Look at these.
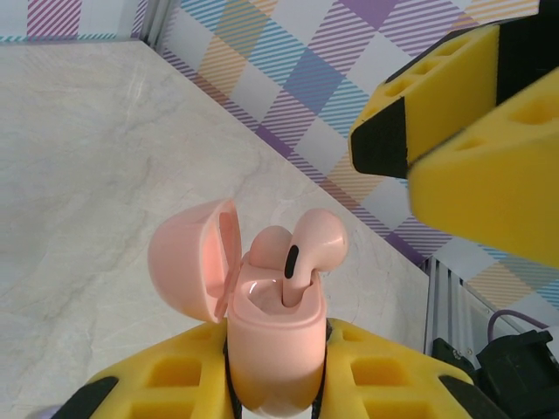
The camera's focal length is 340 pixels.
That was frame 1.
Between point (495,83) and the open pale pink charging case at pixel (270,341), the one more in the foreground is the open pale pink charging case at pixel (270,341).
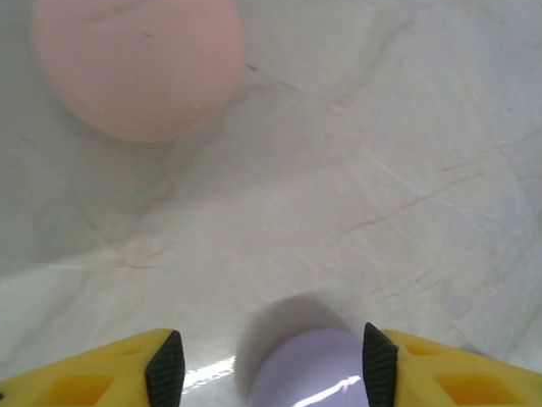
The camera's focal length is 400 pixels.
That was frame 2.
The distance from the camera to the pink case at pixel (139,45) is 11 centimeters.
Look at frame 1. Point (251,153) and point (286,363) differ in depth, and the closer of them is point (286,363).
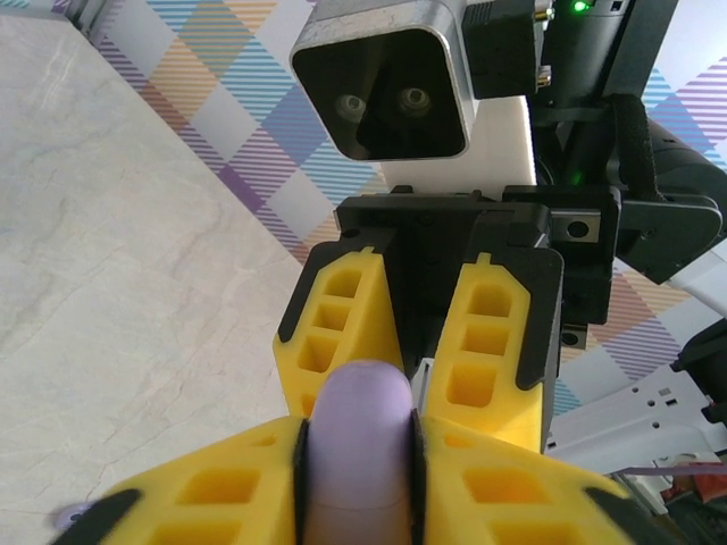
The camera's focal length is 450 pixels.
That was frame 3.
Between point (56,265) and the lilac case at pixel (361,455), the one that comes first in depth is the lilac case at pixel (361,455).
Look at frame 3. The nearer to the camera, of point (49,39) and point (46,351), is point (46,351).
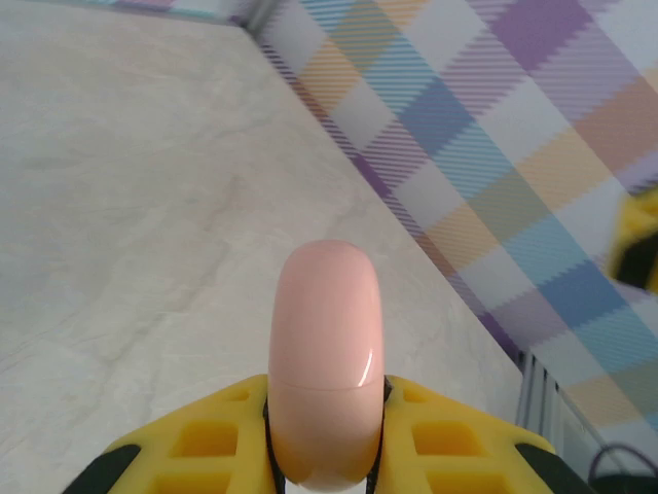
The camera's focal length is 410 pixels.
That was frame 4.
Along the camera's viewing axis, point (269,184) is 47 centimeters out.
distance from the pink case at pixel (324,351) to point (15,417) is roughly 25 centimeters
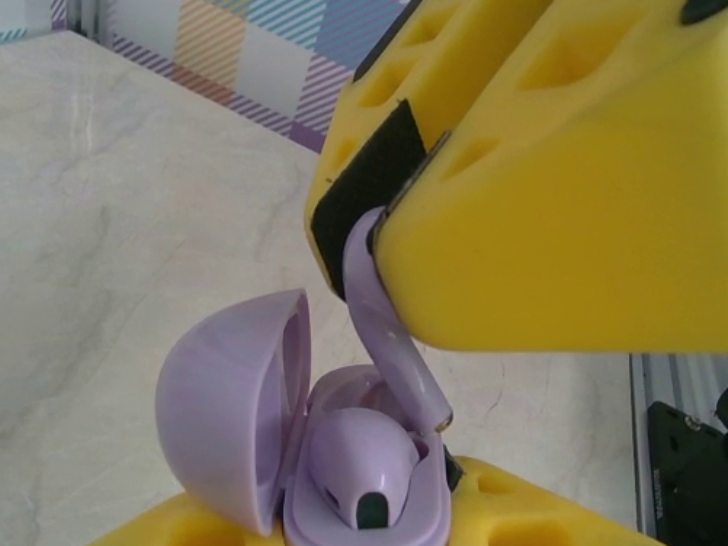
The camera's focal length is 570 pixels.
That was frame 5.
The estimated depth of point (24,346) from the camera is 34 centimeters.
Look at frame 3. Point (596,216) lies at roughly 14 centimeters from the camera.
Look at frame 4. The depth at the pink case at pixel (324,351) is 6 centimeters.
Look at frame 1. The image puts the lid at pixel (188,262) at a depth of 6 centimeters.
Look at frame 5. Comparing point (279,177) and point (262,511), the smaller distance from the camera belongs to point (262,511).
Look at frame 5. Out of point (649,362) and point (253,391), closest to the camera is point (253,391).
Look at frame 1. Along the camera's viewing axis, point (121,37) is 66 centimeters out.
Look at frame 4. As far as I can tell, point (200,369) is 30 centimeters from the camera.
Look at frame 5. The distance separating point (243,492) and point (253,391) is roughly 1 centimeter.
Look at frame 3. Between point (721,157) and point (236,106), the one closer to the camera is point (721,157).
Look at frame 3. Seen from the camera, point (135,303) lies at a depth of 43 centimeters.
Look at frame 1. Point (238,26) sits 65 centimeters from the camera.
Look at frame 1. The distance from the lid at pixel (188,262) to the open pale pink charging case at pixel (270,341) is 2 centimeters.
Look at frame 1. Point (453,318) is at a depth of 58 centimeters.
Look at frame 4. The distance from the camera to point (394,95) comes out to 64 centimeters.
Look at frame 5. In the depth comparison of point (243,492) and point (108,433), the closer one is point (243,492).
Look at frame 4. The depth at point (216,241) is 38 centimeters.
